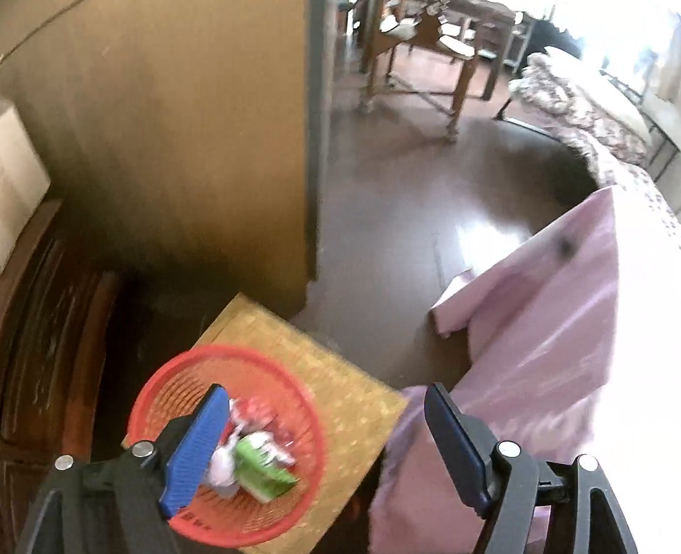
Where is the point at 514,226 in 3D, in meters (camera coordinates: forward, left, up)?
(0.950, -0.619, 0.195)

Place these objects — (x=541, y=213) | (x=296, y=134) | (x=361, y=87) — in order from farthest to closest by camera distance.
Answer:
(x=361, y=87)
(x=541, y=213)
(x=296, y=134)

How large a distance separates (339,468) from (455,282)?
558 millimetres

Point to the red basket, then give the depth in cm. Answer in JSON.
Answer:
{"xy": [227, 446], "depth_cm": 31.7}

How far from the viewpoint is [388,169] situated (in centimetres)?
104.3

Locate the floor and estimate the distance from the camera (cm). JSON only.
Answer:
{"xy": [401, 209], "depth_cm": 93.2}

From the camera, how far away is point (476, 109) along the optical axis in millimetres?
1477

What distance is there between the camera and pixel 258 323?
0.511m

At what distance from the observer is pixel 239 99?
29.5 cm

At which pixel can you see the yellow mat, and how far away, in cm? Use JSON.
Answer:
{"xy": [356, 416], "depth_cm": 43.6}

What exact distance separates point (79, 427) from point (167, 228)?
397mm

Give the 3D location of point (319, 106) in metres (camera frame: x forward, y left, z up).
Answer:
(0.318, 0.023, 0.203)

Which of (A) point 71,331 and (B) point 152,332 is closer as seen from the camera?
(A) point 71,331

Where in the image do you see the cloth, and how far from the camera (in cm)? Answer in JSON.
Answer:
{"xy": [559, 337], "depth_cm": 26.5}

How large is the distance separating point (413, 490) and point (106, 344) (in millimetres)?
578

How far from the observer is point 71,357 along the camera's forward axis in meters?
0.344

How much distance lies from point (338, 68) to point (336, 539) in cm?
220.7

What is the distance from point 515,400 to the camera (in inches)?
10.68

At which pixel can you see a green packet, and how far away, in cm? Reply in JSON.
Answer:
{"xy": [259, 471], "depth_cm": 29.5}

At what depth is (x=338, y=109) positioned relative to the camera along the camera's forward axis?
1281 millimetres

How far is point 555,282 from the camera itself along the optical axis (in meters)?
0.385

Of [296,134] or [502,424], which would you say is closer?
[502,424]

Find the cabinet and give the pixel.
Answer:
(41, 347)
